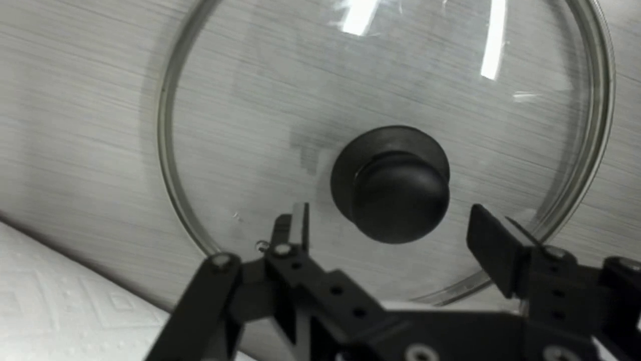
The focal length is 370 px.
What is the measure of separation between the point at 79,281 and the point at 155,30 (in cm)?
14.9

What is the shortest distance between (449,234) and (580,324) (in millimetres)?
159

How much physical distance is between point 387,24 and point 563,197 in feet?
0.498

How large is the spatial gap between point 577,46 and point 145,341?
0.290 meters

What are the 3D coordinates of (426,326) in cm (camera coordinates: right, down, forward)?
(2.6, 3.5, 9.0)

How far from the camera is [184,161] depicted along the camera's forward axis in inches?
8.47

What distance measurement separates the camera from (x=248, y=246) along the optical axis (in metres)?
0.243

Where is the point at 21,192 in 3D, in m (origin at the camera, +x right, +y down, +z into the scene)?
(-0.181, 0.006, 0.222)

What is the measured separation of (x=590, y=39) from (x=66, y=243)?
0.327 m

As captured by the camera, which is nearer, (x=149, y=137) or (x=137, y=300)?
(x=149, y=137)

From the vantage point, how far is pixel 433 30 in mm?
186

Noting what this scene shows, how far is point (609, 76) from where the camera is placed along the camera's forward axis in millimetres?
194

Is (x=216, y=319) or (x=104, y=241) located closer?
(x=216, y=319)

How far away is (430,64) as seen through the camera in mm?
194

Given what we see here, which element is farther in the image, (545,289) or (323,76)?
(323,76)

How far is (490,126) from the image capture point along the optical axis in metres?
0.209

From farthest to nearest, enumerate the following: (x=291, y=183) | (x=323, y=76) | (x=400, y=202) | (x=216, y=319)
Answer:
(x=291, y=183) > (x=323, y=76) > (x=400, y=202) > (x=216, y=319)

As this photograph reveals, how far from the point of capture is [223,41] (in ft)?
0.613

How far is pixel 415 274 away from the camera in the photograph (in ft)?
0.840

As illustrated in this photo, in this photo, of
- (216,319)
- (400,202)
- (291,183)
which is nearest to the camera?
(216,319)

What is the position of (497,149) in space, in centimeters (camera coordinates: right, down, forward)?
(10.3, -1.9, 21.6)

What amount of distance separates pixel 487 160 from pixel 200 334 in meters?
0.190

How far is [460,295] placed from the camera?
25.9 cm
